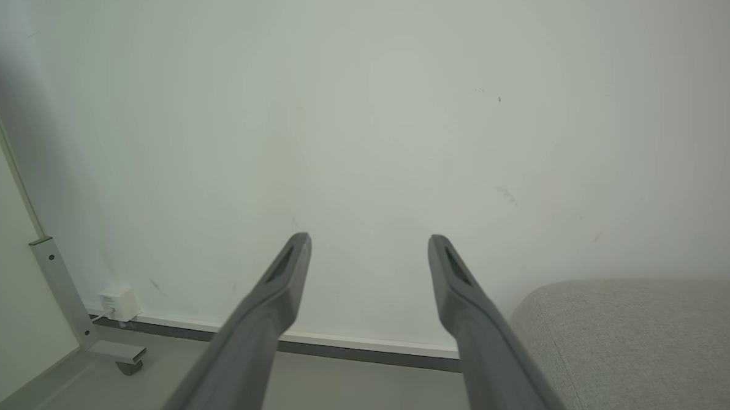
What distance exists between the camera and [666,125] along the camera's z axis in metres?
0.445

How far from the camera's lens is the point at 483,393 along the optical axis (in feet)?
0.200

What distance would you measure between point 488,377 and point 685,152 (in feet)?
2.084

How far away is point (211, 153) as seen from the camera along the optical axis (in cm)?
66.4

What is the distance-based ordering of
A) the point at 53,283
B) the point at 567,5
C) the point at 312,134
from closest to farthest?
the point at 567,5 → the point at 312,134 → the point at 53,283

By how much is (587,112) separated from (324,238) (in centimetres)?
53.8

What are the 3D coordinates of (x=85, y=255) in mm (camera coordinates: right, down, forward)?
(-850, 153, 883)

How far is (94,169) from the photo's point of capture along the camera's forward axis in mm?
765

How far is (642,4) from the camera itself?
16.24 inches

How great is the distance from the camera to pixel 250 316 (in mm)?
72

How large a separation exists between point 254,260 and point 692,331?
764 mm

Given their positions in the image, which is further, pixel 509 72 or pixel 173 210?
pixel 173 210

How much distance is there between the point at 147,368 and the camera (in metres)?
0.778

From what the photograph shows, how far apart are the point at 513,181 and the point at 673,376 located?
35.1 cm

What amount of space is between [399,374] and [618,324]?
515 millimetres

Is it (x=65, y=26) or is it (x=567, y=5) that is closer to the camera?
(x=567, y=5)

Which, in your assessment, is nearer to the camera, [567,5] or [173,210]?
[567,5]

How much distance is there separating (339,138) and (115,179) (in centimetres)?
61.2

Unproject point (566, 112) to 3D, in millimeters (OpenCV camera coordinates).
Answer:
(326, -150, 477)

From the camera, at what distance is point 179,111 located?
651mm

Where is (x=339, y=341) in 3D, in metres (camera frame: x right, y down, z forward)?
(-0.068, 0.348, 0.733)

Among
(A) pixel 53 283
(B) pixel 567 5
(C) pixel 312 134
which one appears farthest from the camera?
(A) pixel 53 283

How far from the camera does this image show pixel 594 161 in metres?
0.487
